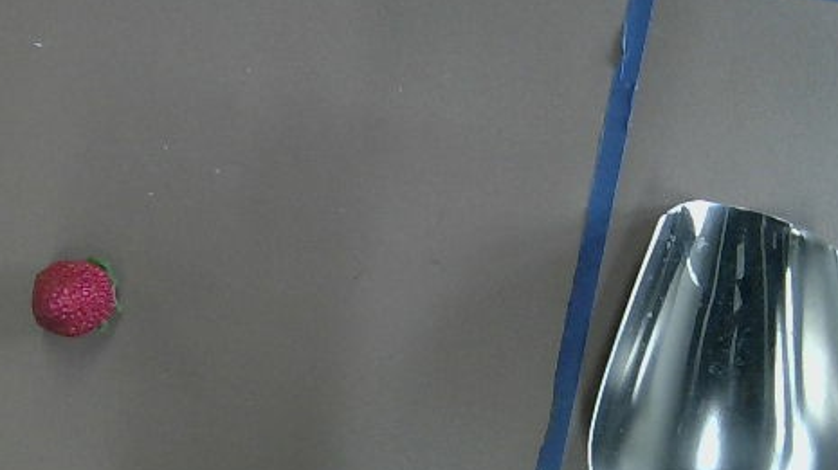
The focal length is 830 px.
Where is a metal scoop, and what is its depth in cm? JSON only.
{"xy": [721, 449], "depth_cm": 32.0}
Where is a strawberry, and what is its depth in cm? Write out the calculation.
Position in the image: (72, 301)
Opposite edges: (33, 298), (116, 298)
Size in pixels = 116 - 33 = 83 px
True size: about 3.1 cm
Distance from the camera = focal length * true size / size in pixels = 830 * 3.1 / 83 = 31.0 cm
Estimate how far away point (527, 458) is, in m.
0.343
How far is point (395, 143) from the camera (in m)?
0.342
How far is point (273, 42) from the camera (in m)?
0.343
